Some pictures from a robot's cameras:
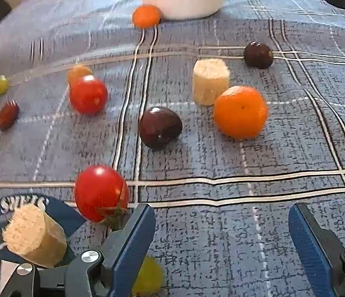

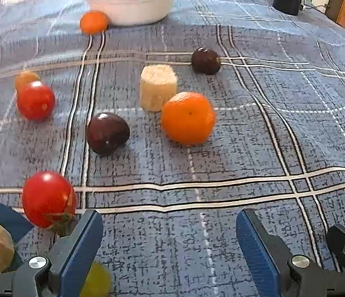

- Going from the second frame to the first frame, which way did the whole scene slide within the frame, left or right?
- right
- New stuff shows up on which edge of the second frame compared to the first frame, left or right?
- right
